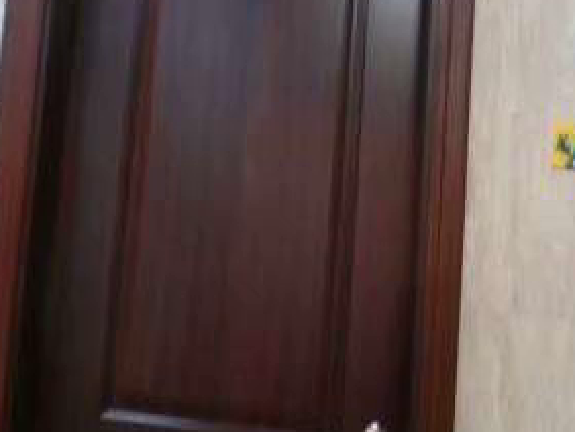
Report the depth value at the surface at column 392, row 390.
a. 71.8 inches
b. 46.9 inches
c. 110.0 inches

b

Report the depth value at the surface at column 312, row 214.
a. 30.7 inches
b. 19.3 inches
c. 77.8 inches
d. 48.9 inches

d

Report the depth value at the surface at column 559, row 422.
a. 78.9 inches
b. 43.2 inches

b

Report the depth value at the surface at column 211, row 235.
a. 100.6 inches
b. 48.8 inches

b

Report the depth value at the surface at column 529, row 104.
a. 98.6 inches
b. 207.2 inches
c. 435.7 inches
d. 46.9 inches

d

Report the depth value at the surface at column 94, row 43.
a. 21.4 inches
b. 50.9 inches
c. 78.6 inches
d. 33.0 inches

b

